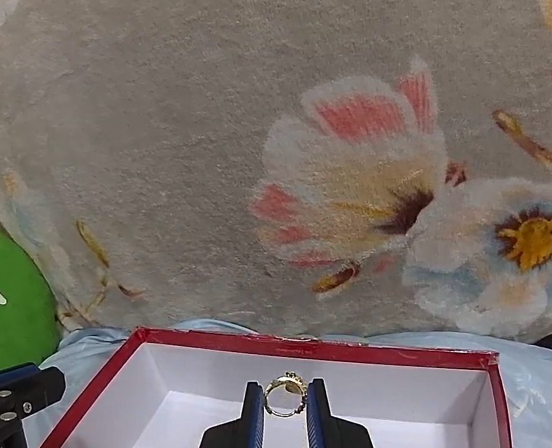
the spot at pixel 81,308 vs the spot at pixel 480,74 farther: The spot at pixel 81,308
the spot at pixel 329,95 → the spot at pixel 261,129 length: 6 centimetres
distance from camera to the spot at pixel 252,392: 11 centimetres
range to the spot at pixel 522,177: 27 centimetres
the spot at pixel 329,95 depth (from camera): 28 centimetres
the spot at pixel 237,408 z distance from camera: 34 centimetres
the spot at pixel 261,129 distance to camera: 31 centimetres
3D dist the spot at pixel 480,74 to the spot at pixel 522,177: 9 centimetres
